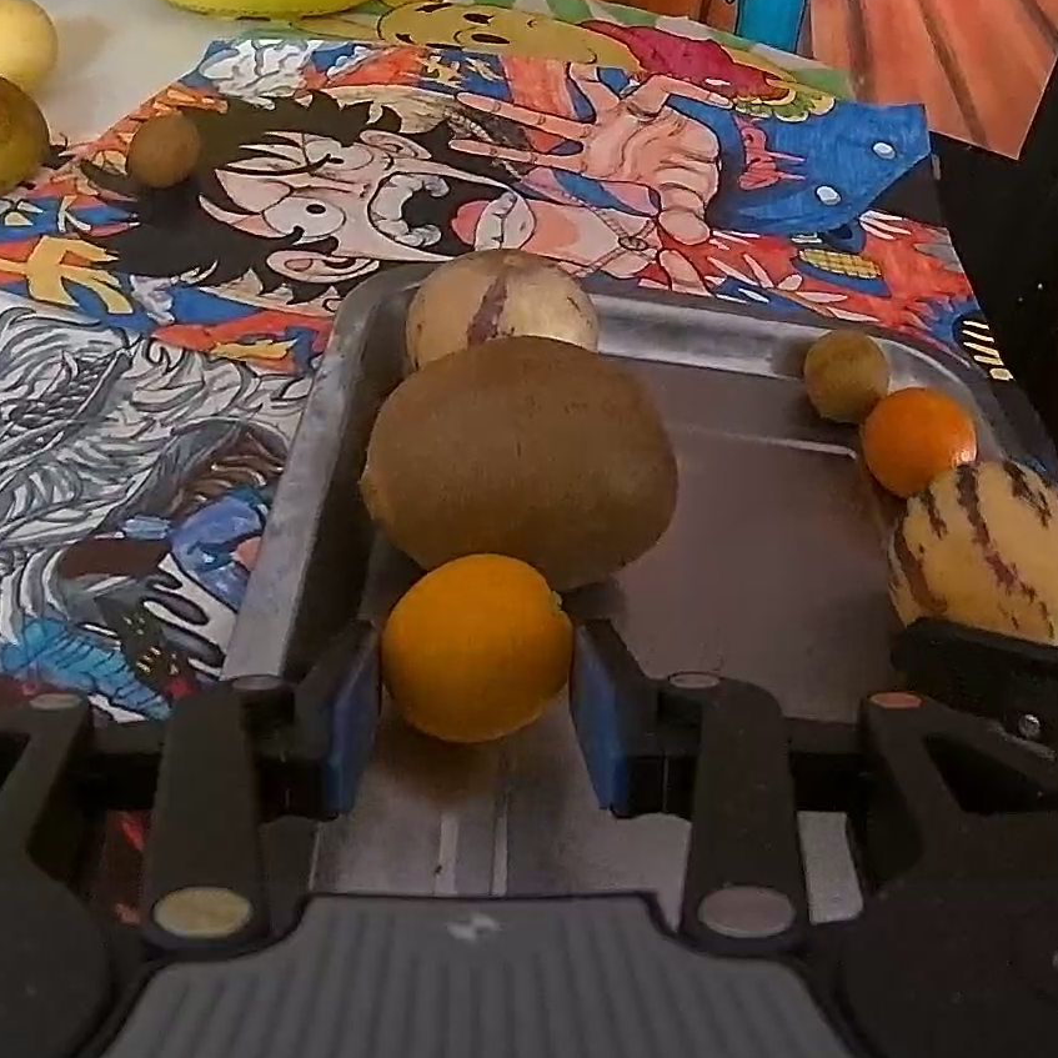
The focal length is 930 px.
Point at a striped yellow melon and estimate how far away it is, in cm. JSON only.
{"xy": [998, 565], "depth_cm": 16.6}
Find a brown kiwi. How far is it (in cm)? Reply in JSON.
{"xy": [517, 476], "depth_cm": 17.7}
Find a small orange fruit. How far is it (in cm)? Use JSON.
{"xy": [474, 646], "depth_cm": 14.3}
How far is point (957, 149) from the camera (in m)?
0.88
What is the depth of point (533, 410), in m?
0.18
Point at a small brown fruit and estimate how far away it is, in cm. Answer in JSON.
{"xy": [163, 149], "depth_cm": 31.7}
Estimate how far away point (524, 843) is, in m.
0.15
